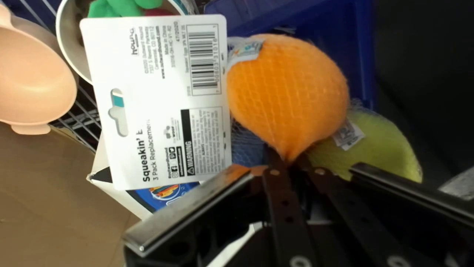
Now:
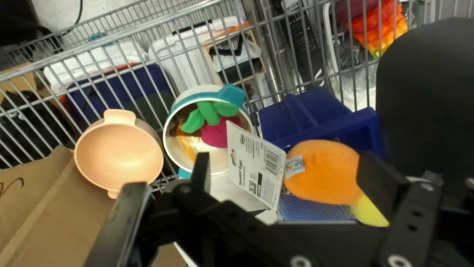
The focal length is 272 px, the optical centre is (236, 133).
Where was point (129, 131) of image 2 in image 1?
[14, 38]
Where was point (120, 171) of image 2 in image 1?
[25, 98]
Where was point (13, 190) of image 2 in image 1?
out of view
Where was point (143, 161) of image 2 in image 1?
[55, 85]
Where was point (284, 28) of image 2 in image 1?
out of view
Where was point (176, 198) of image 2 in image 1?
on the gripper
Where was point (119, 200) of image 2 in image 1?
on the gripper
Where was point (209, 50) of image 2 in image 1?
out of view
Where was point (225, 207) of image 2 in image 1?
on the gripper
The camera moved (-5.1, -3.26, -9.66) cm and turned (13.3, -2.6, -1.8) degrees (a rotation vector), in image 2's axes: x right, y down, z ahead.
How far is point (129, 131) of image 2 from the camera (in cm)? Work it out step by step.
In image 1: (14, 38)
Lens distortion: small
Corrected for the turn = (14, 38) rotated by (-13.3, 2.6, 1.8) degrees = (46, 101)
Parallax in x = 46 - 129 = -83 px
Pixels from centre = 46 - 236 = -190 px
Depth = (focal length * move right - pixels from centre * move ahead) / parallax = (272 * (-5.1) - (-190) * (-9.66)) / (-83) = (-1387.2 - 1835.4) / (-83) = -3222.6 / (-83) = 38.8 cm
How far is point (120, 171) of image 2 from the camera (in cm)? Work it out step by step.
In image 1: (25, 98)
Lens distortion: small
Corrected for the turn = (25, 98) rotated by (-13.3, 2.6, 1.8) degrees = (45, 155)
Parallax in x = 45 - 120 = -75 px
Pixels from centre = 45 - 236 = -191 px
Depth = (focal length * move right - pixels from centre * move ahead) / parallax = (272 * (-5.1) - (-191) * (-9.66)) / (-75) = (-1387.2 - 1845.06) / (-75) = -3232.26 / (-75) = 43.1 cm
